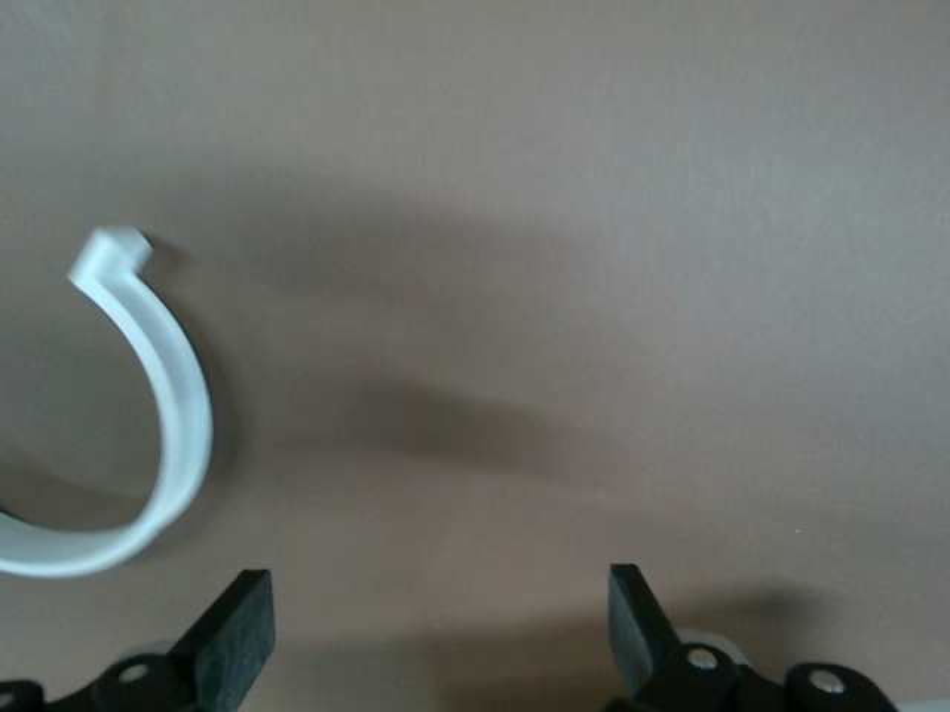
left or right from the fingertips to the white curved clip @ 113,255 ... left
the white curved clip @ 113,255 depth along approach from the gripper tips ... 0.091 meters
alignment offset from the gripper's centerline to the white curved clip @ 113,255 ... left by 0.148 meters and up by 0.101 meters
